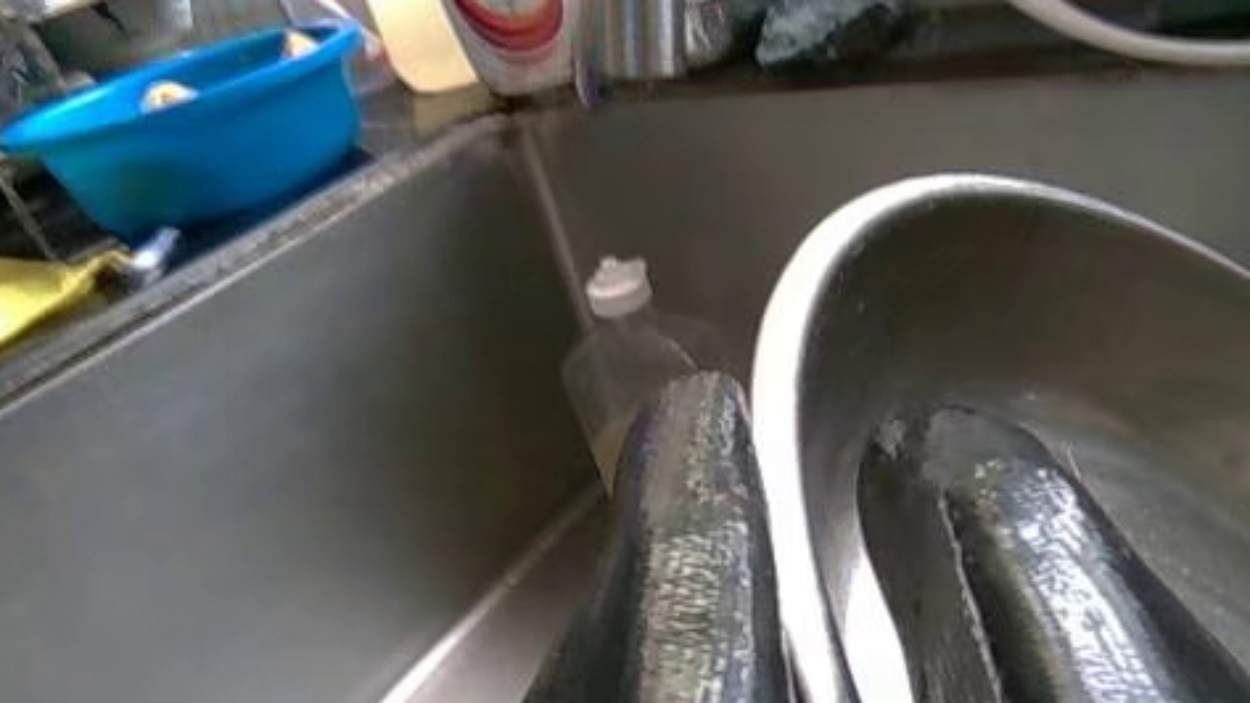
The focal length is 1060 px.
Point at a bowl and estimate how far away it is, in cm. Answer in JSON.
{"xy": [265, 125], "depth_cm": 46.6}
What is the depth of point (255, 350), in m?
0.45
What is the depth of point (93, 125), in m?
0.44
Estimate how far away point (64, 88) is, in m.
0.60
